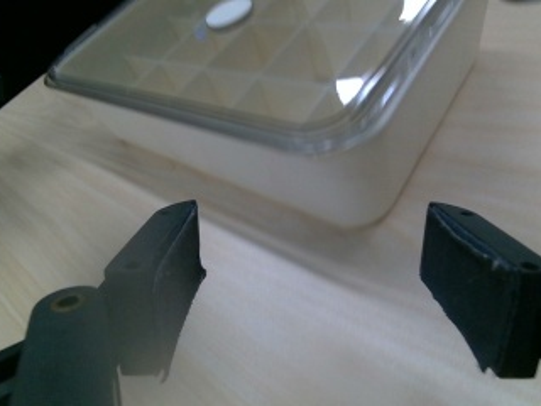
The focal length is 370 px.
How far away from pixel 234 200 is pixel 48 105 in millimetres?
344

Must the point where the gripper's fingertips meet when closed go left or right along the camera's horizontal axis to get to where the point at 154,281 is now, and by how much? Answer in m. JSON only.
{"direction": "left", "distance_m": 0.033}

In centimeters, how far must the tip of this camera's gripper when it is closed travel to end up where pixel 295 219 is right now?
12.2

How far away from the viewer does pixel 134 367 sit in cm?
7.3

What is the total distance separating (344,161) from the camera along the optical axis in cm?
16.4

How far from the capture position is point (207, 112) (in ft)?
0.604

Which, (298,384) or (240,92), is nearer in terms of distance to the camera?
(298,384)

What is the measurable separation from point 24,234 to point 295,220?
0.244 metres

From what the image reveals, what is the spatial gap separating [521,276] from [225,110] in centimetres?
14.6

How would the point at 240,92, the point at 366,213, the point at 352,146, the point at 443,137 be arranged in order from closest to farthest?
the point at 352,146 < the point at 366,213 < the point at 443,137 < the point at 240,92

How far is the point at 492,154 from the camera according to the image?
8.49 inches

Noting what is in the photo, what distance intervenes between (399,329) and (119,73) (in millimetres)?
312

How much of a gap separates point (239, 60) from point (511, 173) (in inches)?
8.53

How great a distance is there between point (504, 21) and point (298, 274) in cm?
25.9

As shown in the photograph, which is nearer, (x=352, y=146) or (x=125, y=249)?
(x=125, y=249)

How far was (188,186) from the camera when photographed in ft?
0.935

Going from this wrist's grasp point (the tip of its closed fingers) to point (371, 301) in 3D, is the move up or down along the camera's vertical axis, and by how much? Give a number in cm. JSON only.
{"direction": "down", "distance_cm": 4.4}

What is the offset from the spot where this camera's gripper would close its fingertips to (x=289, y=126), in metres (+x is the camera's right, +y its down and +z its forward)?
(-0.003, -0.040, 0.048)

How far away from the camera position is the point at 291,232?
229 mm

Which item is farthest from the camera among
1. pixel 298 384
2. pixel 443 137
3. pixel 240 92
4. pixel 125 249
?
pixel 240 92

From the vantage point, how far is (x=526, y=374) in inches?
2.78

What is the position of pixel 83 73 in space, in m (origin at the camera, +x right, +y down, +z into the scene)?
(-0.158, -0.110, 0.313)

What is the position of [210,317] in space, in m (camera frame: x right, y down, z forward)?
(-0.034, 0.066, 0.212)

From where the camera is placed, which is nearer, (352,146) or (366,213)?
(352,146)

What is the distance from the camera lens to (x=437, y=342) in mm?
167

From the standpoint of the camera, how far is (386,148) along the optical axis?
6.74 inches

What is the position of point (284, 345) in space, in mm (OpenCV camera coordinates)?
(7, 73, 188)
